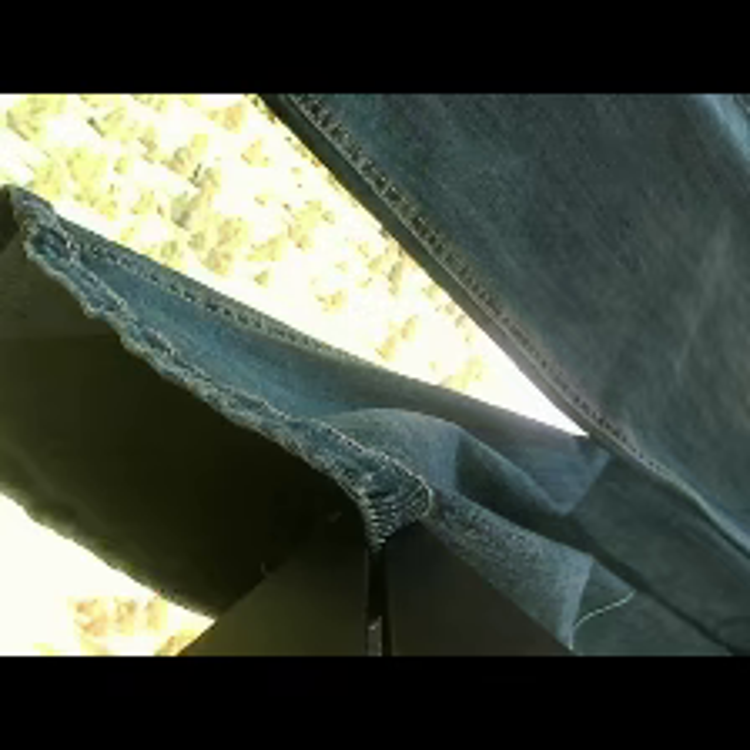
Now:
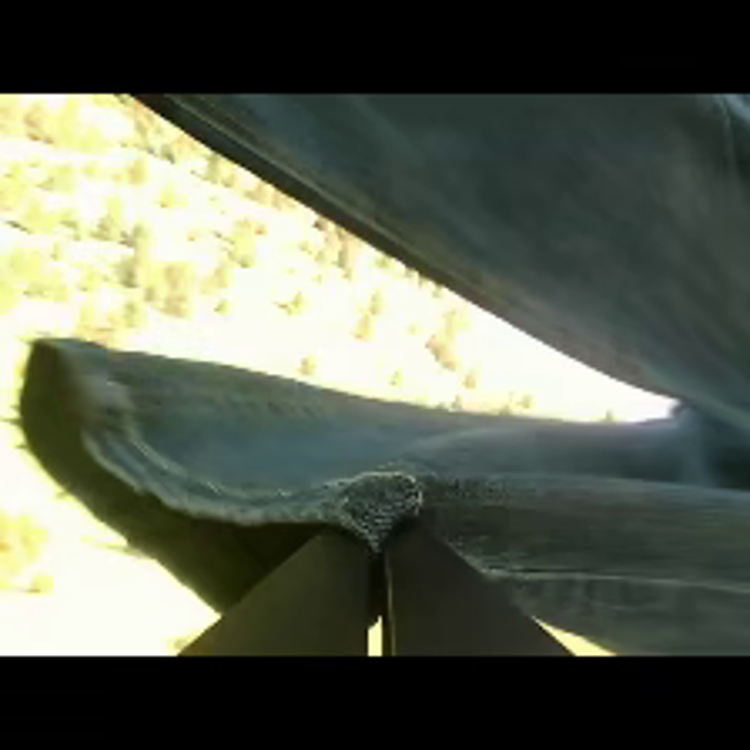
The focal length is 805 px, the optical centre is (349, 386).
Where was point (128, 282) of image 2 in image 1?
[180, 222]
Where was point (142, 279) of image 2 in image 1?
[194, 223]
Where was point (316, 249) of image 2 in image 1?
[373, 254]
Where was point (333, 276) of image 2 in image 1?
[379, 285]
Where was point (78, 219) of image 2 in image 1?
[158, 142]
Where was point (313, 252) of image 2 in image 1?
[368, 256]
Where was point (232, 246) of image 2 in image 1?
[295, 222]
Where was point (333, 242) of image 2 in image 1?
[391, 255]
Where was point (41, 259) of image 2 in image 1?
[104, 167]
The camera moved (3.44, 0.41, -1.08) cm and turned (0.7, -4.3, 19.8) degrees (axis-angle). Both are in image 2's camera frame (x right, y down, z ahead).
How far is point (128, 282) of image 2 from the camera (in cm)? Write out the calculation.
Match in image 1: (180, 222)
Lens distortion: small
Corrected for the turn = (180, 222) rotated by (-0.7, 4.3, -19.8) degrees = (198, 290)
Disparity in x = 198 - 128 = 70 px
Pixels from centre = 198 - 349 = -151 px
Depth = (focal length · move right - pixels from centre · move ahead) / disparity = (805 · 3.44 - (-151) · (-1.08)) / 70 = (2769.2 - 163.08) / 70 = 2606.12 / 70 = 37.2 cm
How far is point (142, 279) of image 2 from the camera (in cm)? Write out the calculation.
Match in image 1: (194, 223)
Lens distortion: small
Corrected for the turn = (194, 223) rotated by (-0.7, 4.3, -19.8) degrees = (212, 286)
Disparity in x = 212 - 142 = 70 px
Pixels from centre = 212 - 349 = -137 px
Depth = (focal length · move right - pixels from centre · move ahead) / disparity = (805 · 3.44 - (-137) · (-1.08)) / 70 = (2769.2 - 147.96) / 70 = 2621.24 / 70 = 37.4 cm
